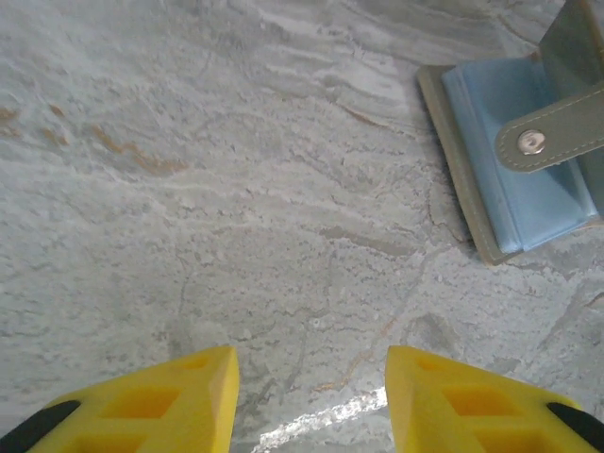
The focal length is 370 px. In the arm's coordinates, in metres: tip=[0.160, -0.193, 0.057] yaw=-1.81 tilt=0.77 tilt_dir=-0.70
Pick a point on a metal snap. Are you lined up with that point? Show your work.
Metal snap: at (533, 142)
Where the gripper would land if it went straight down: (261, 350)
Offset right in the picture ≈ 0.094 m
Offset up in the picture ≈ 0.079 m
Picture right, in the arm's axes = (cos(yaw), sin(yaw)) = (cos(-1.81), sin(-1.81)) = (-0.237, -0.972)
Picture up, in the arm's axes = (-sin(yaw), cos(yaw)) = (0.972, -0.237)
Move = offset right × picture right + offset up × picture up = 0.094 × (-0.237, -0.972) + 0.079 × (0.972, -0.237) = (0.055, -0.110) m
New position = tip + move = (0.160, -0.193) + (0.055, -0.110) = (0.215, -0.303) m
Length of the move = √(0.055² + (-0.110)²) = 0.123 m
Lined up (within 0.02 m)? 0.123 ≥ 0.02, so no
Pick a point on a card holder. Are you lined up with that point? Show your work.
Card holder: at (514, 180)
Where the gripper would land if it went straight down: (261, 350)
Offset right in the picture ≈ 0.120 m
Offset up in the picture ≈ 0.075 m
Picture right, in the arm's axes = (cos(yaw), sin(yaw)) = (cos(-1.81), sin(-1.81)) = (-0.237, -0.972)
Picture up, in the arm's axes = (-sin(yaw), cos(yaw)) = (0.972, -0.237)
Move = offset right × picture right + offset up × picture up = 0.120 × (-0.237, -0.972) + 0.075 × (0.972, -0.237) = (0.044, -0.134) m
New position = tip + move = (0.160, -0.193) + (0.044, -0.134) = (0.204, -0.327) m
Length of the move = √(0.044² + (-0.134)²) = 0.141 m
Lined up (within 0.02 m)? 0.141 ≥ 0.02, so no
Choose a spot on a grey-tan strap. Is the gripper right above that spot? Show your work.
Grey-tan strap: at (557, 137)
Where the gripper would land if it went straight down: (261, 350)
Offset right in the picture ≈ 0.101 m
Offset up in the picture ≈ 0.079 m
Picture right, in the arm's axes = (cos(yaw), sin(yaw)) = (cos(-1.81), sin(-1.81)) = (-0.237, -0.972)
Picture up, in the arm's axes = (-sin(yaw), cos(yaw)) = (0.972, -0.237)
Move = offset right × picture right + offset up × picture up = 0.101 × (-0.237, -0.972) + 0.079 × (0.972, -0.237) = (0.053, -0.117) m
New position = tip + move = (0.160, -0.193) + (0.053, -0.117) = (0.213, -0.310) m
Length of the move = √(0.053² + (-0.117)²) = 0.128 m
Lined up (within 0.02 m)? 0.128 ≥ 0.02, so no
